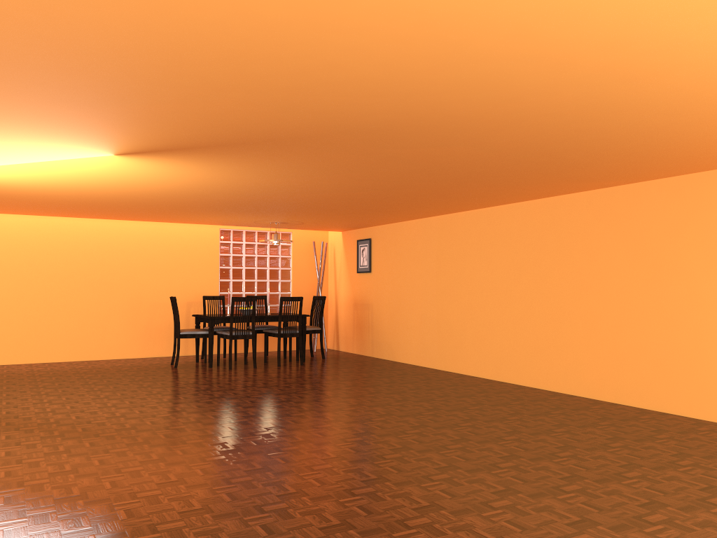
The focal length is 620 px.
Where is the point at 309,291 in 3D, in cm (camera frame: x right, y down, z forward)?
(-73, 34, 915)

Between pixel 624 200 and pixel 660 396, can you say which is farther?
pixel 624 200

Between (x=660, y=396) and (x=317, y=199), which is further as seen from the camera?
(x=317, y=199)

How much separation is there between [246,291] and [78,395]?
368 cm

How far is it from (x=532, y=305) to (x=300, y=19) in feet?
14.2

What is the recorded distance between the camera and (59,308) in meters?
7.51

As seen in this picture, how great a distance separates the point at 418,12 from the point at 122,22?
2.98 feet

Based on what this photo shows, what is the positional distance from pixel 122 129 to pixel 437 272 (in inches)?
172

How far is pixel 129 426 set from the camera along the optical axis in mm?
4014

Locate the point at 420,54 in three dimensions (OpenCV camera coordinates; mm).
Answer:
(217, -747, 2170)

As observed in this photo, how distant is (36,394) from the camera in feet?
17.2

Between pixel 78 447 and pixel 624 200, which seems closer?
pixel 78 447

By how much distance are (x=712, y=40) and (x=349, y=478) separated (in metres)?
2.30

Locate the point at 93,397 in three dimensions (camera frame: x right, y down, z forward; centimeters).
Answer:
(-217, 105, 509)

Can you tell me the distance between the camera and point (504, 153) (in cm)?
375

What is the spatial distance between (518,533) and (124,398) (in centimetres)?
373

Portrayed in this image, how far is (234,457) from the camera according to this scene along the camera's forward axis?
10.8 feet

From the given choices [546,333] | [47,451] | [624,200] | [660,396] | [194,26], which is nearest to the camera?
[194,26]

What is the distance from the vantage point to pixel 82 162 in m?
4.04

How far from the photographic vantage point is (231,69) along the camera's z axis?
231cm

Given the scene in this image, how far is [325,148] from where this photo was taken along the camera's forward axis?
3.63 meters

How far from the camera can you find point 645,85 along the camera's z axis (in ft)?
8.17

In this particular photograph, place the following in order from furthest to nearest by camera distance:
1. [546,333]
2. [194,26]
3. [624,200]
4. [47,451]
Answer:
[546,333], [624,200], [47,451], [194,26]
